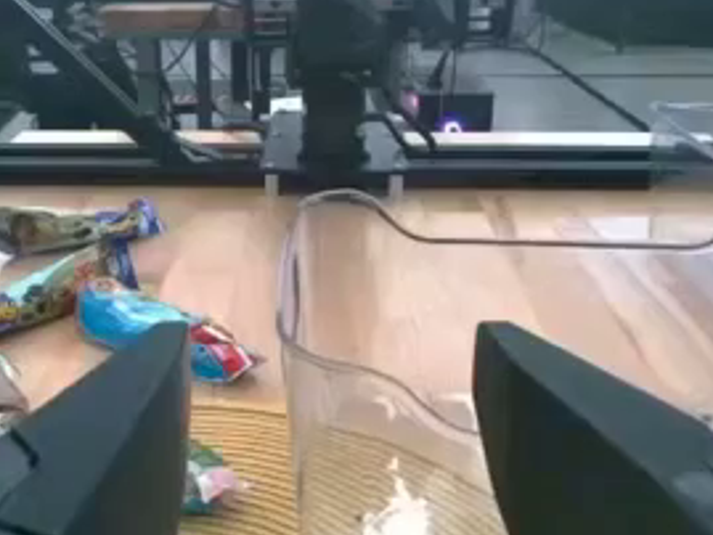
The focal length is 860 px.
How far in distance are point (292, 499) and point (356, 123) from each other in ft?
1.415

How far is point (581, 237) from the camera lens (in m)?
0.662

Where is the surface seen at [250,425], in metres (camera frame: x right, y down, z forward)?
(-0.052, 0.076, 0.417)

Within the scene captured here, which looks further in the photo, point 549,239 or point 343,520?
point 549,239

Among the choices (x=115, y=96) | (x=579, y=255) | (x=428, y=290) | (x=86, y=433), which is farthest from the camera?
(x=115, y=96)

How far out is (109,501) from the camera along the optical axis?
6.4cm

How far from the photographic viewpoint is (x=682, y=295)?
1.884 ft

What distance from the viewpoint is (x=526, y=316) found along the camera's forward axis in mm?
539

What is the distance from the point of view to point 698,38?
17.823 ft

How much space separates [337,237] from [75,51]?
278 millimetres

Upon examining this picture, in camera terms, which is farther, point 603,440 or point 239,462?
point 239,462

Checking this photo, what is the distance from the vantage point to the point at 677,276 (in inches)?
23.63

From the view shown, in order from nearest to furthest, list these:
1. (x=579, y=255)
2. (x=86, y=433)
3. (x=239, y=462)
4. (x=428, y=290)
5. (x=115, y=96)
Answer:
1. (x=86, y=433)
2. (x=239, y=462)
3. (x=428, y=290)
4. (x=579, y=255)
5. (x=115, y=96)

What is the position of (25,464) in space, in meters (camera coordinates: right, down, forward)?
(-0.026, 0.015, 0.065)

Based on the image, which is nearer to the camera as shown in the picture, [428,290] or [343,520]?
[343,520]

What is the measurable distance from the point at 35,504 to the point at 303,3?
0.524 metres

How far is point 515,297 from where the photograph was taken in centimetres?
56.2

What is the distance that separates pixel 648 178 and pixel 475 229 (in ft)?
0.632

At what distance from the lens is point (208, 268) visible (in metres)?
0.590

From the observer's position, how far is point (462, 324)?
0.528 meters

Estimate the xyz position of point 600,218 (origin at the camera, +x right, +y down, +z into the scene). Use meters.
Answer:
(0.190, -0.040, 0.699)

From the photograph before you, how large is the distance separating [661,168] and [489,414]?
71.0 centimetres

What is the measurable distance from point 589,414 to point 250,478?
31.1cm
